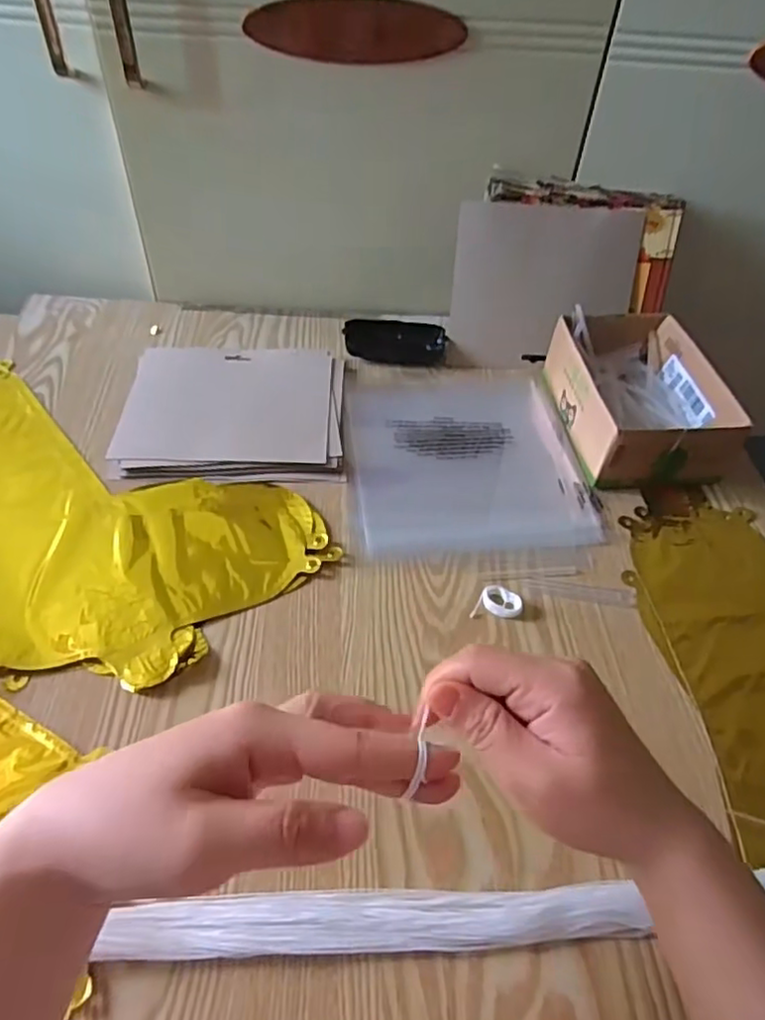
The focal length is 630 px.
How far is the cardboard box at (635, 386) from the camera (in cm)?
63.0
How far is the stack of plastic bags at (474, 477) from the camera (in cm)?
60.7
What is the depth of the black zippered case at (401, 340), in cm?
70.1
